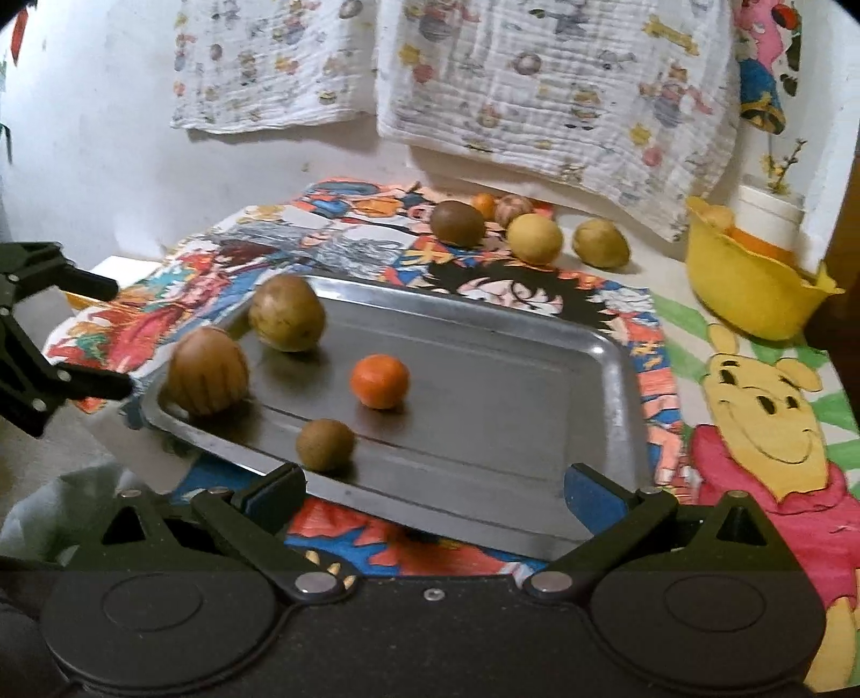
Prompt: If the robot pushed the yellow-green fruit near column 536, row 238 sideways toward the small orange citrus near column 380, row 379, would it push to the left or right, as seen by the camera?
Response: Left.

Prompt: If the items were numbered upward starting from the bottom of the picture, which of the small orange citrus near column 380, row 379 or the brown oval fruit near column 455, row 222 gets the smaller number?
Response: The small orange citrus.

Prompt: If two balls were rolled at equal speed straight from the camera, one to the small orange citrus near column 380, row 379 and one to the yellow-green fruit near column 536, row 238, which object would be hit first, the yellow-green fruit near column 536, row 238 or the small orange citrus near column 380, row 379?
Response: The small orange citrus.

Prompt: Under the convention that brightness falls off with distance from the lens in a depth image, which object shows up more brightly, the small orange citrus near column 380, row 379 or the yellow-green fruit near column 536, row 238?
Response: The small orange citrus.

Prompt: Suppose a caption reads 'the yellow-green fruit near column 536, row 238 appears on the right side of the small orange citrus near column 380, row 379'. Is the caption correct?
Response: Yes.

